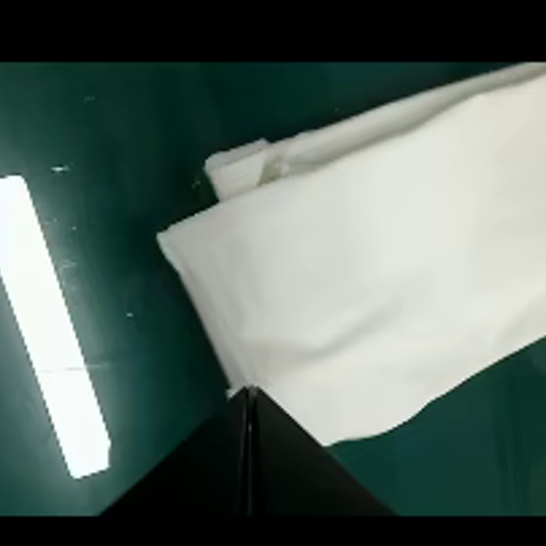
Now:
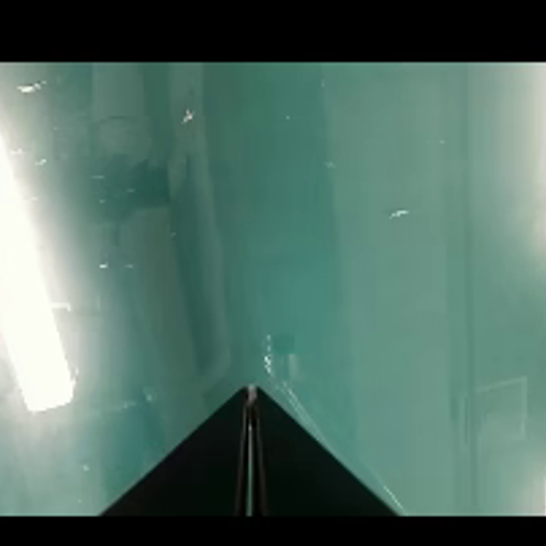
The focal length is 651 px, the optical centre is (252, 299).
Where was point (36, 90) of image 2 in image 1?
[67, 167]
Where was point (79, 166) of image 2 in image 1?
[106, 228]
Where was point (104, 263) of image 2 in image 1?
[131, 312]
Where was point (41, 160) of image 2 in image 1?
[74, 226]
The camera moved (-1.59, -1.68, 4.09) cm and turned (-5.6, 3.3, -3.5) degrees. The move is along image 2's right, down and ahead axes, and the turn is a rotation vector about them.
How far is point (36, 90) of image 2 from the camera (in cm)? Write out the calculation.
In image 1: (67, 167)
Lens distortion: small
Without the rotation = (67, 167) rotated by (5.6, -3.3, 3.5) degrees = (31, 83)
Parallax in y = 83 - 90 = -7 px, too small to triangulate
Depth ~ 32.4 cm
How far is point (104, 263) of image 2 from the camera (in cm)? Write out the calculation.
In image 1: (131, 312)
Lens distortion: small
Without the rotation = (131, 312) rotated by (5.6, -3.3, 3.5) degrees = (93, 239)
Parallax in y = 239 - 263 = -24 px
Pixels from centre = 239 - 299 = -60 px
Depth = (focal length * move down - pixels from centre * move ahead) / parallax = (651 * (-1.68) - (-60) * 4.09) / (-24) = (-1093.68 - (-245.4)) / (-24) = -848.28 / (-24) = 35.3 cm
